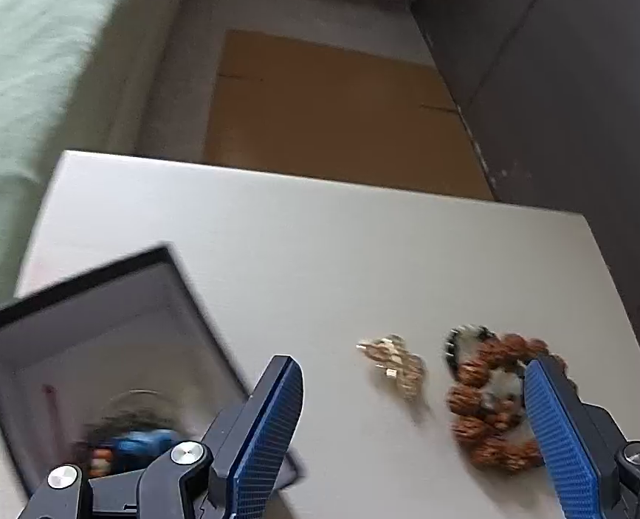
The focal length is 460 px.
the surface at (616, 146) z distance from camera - 67cm
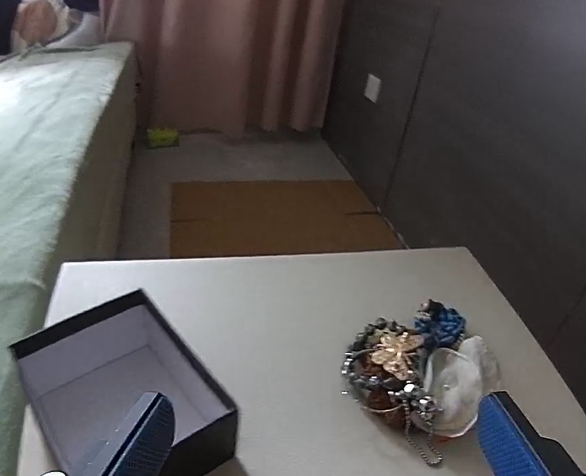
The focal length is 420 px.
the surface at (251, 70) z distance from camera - 153cm
